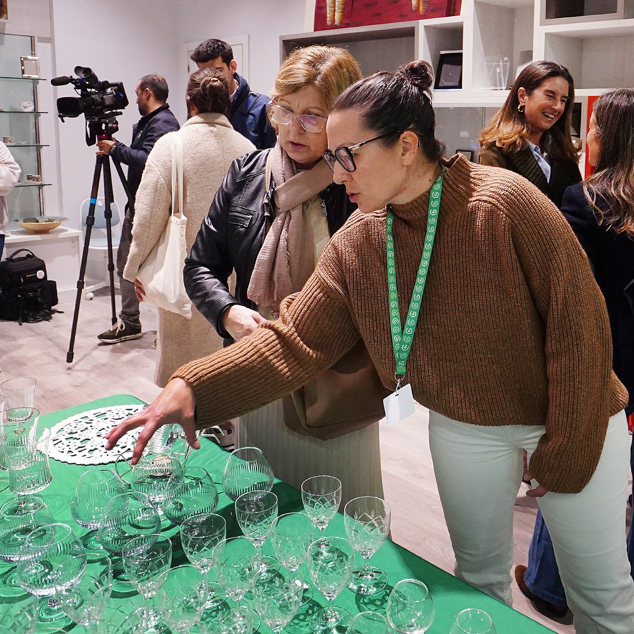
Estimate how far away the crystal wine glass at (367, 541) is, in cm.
132.9
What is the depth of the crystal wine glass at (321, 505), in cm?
144.3
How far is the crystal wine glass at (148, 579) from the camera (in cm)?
126.5
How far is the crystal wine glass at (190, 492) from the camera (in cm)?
147.5
